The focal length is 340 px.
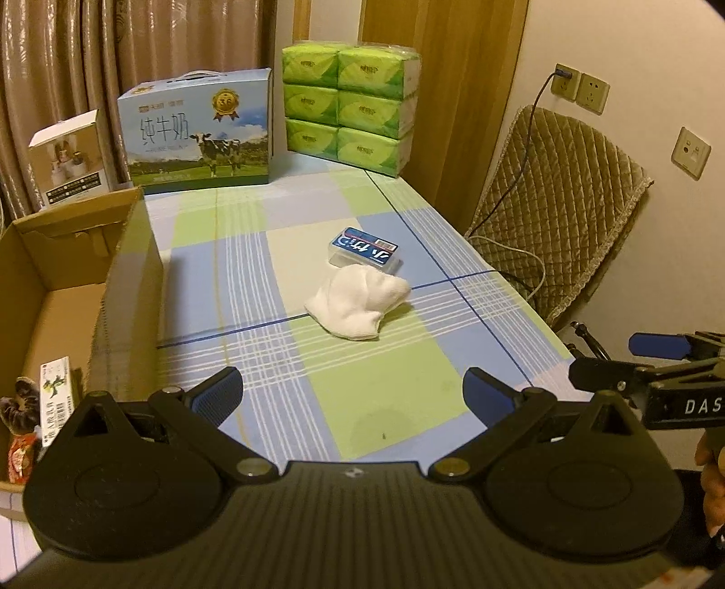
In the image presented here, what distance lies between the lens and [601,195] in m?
0.607

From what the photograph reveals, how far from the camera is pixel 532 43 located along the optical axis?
0.670 metres

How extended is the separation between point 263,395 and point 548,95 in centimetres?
96.6

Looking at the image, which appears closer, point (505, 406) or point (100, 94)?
point (505, 406)

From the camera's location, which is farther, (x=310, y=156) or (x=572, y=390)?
(x=310, y=156)

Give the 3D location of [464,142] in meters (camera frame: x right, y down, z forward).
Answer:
(0.321, -0.424, 0.882)

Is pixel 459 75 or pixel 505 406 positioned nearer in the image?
pixel 505 406

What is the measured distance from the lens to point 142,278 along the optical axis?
0.305 metres

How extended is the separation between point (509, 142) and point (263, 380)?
0.873 metres

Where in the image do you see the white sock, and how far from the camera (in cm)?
(359, 302), 36.3 cm

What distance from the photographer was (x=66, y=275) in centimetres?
34.3

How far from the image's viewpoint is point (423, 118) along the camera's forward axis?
764mm

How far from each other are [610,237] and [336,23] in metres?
0.813

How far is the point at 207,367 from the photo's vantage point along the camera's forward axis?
12.57 inches

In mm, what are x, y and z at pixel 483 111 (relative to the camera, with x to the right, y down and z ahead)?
(373, -511, 832)

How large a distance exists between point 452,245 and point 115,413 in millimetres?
503

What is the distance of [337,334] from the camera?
363mm

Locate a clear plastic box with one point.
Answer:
(365, 248)

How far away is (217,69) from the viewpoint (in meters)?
1.123
